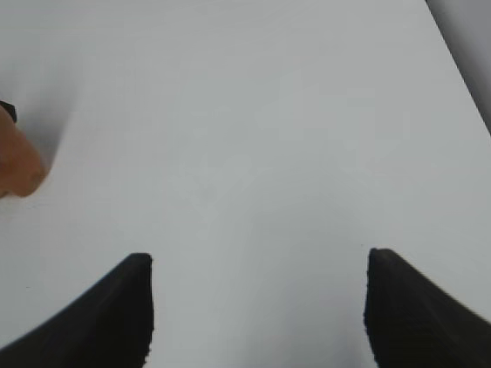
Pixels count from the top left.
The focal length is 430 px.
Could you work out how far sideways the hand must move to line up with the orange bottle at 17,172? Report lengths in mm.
237 left
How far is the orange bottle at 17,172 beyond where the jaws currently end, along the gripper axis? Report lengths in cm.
30.7
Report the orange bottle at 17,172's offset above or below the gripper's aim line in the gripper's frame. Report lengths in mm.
85 down
